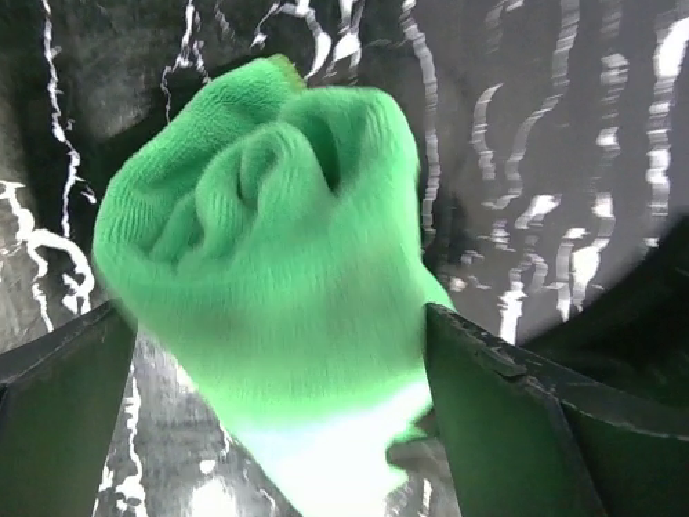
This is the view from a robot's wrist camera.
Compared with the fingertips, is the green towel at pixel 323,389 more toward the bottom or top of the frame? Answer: Bottom.
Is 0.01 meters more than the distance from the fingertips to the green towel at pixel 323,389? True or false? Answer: False.
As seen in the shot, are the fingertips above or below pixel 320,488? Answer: Above.
